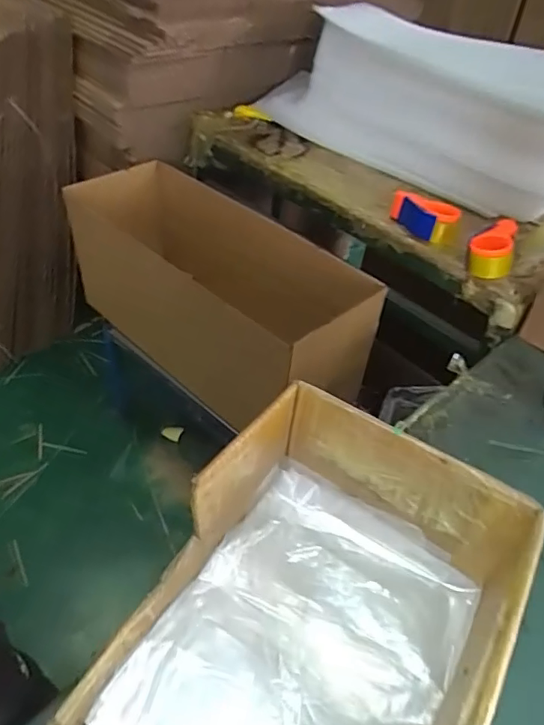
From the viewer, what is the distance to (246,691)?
0.556 metres

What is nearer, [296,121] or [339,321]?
[339,321]

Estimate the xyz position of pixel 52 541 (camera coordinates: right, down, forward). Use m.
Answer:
(-0.607, 0.495, 1.485)

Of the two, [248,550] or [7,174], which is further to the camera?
[7,174]

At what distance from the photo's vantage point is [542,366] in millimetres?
1022

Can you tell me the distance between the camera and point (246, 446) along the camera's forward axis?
58.9 centimetres

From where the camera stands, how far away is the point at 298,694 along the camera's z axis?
21.72 inches

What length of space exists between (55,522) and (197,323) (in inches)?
30.94

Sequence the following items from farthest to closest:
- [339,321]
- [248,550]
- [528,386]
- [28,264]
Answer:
[28,264] > [339,321] > [528,386] > [248,550]

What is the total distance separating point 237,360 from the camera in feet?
3.666

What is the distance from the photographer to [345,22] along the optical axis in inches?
54.04

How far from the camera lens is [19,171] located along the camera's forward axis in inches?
60.61

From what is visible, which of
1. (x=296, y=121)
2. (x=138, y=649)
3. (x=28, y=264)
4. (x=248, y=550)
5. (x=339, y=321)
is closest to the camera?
(x=138, y=649)

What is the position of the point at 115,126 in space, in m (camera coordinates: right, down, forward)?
(-0.418, -0.633, 1.435)

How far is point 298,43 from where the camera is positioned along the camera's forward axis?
1452mm

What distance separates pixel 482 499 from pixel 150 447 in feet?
4.254

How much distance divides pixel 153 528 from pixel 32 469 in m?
0.417

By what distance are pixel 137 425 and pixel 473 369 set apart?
3.705 ft

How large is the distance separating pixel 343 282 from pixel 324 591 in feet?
2.445

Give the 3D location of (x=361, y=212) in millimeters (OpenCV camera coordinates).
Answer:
(205, -344, 1227)

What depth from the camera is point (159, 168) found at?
4.675 feet

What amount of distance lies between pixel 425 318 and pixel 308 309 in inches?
11.10
